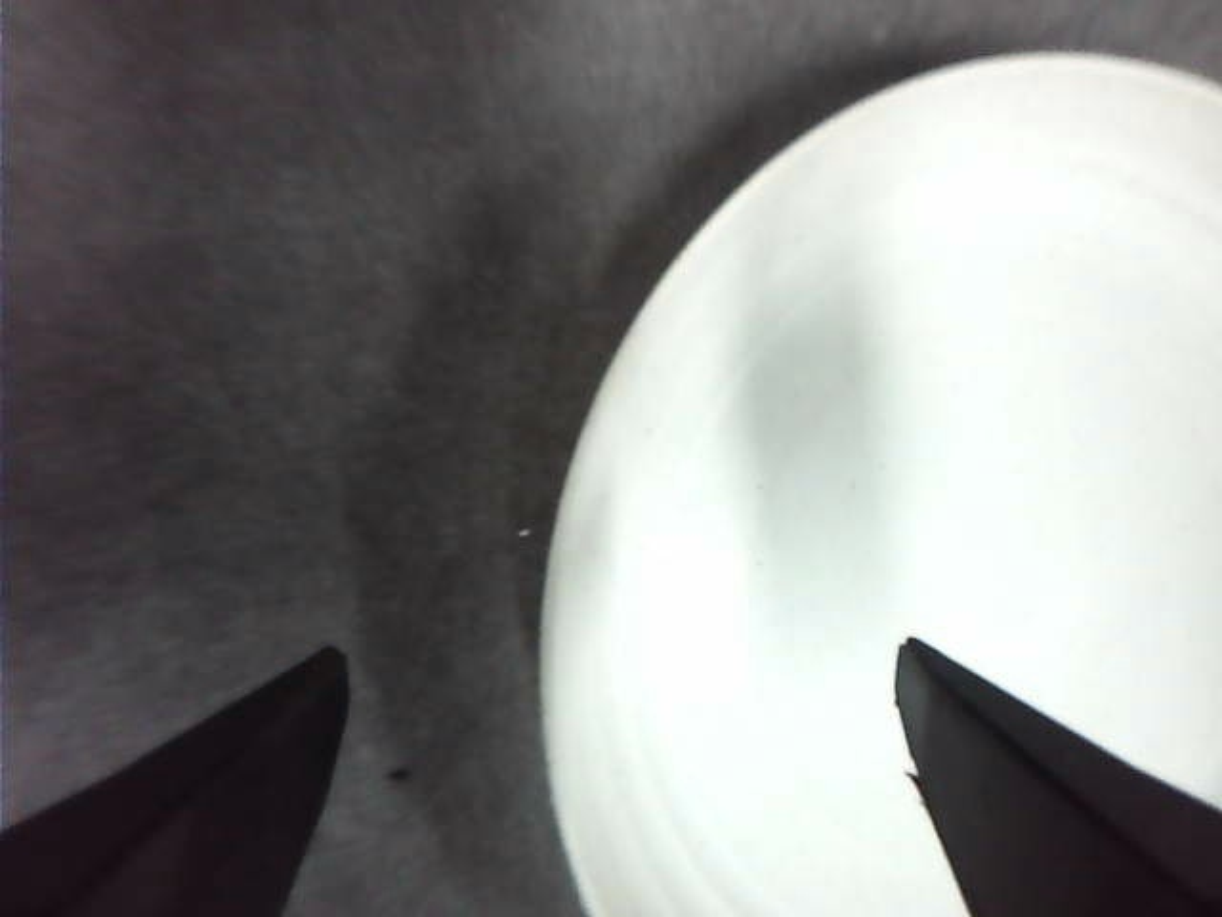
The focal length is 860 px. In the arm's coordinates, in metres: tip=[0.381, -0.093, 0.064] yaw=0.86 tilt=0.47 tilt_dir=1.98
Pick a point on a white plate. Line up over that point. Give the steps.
White plate: at (909, 402)
Where the gripper would land: (605, 646)
Gap right in the picture ≈ 0.065 m
Gap up in the picture ≈ 0.044 m
Picture right, in the arm's axes = (cos(yaw), sin(yaw)) = (cos(0.86), sin(0.86)) = (0.652, 0.758)
Picture up, in the arm's axes = (-sin(yaw), cos(yaw)) = (-0.758, 0.652)
Move = gap right × picture right + gap up × picture up = 0.065 × (0.652, 0.758) + 0.044 × (-0.758, 0.652) = (0.009, 0.078) m
New position = tip + move = (0.381, -0.093) + (0.009, 0.078) = (0.390, -0.015) m
Length of the move = √(0.009² + 0.078²) = 0.079 m
Lined up already (within 0.02 m)? 0.079 ≥ 0.02, so no
